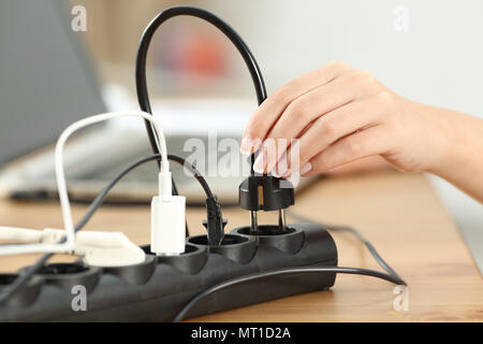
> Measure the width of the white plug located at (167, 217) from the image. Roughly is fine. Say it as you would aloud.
twenty-one millimetres
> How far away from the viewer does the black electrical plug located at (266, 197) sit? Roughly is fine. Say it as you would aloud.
seven hundred twelve millimetres
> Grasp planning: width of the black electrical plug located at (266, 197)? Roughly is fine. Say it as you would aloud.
thirty-eight millimetres
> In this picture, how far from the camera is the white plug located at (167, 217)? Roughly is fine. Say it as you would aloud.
six hundred seventy-four millimetres
